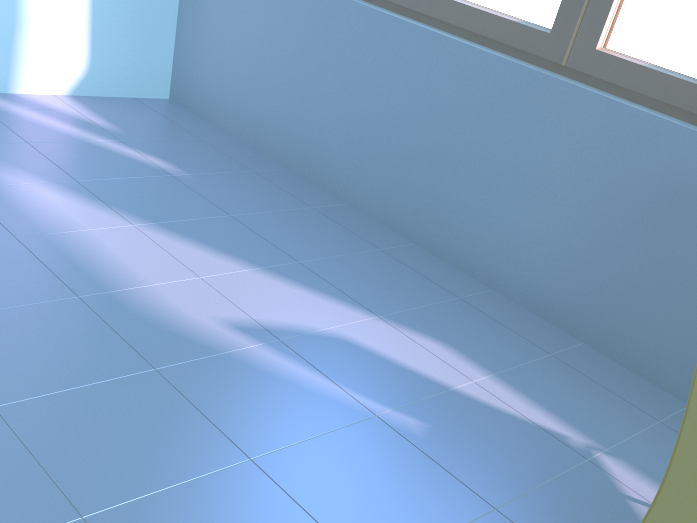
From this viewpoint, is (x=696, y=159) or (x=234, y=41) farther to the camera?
(x=234, y=41)

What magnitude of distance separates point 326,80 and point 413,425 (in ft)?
5.60

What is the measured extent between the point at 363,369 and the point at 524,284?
0.85m

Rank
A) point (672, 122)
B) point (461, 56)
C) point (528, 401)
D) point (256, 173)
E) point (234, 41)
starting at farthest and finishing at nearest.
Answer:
point (234, 41)
point (256, 173)
point (461, 56)
point (672, 122)
point (528, 401)

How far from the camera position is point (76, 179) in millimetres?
2910

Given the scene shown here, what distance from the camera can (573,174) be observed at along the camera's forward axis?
2741mm

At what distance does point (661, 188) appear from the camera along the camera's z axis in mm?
2562

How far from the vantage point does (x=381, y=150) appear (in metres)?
3.25

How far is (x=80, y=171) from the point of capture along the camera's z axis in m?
2.98

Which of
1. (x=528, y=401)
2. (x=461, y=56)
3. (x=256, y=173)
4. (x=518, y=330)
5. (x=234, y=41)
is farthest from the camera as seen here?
(x=234, y=41)

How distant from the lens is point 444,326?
8.62 feet

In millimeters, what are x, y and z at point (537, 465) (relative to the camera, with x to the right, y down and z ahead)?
(434, 470, 2080)

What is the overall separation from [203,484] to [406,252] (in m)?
1.55

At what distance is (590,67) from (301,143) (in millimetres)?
1222

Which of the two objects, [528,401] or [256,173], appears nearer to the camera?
[528,401]

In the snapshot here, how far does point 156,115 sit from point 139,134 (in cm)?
32

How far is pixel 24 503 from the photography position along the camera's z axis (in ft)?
4.97

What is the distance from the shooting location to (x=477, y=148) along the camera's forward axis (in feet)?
9.73

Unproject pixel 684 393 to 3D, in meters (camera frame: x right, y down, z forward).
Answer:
(0.95, 0.37, 2.59)

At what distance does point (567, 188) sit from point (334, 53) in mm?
1088

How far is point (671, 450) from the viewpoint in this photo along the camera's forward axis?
7.60 ft

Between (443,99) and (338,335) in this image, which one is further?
(443,99)

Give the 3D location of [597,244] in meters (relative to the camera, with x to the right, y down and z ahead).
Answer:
(0.74, -0.05, 2.71)
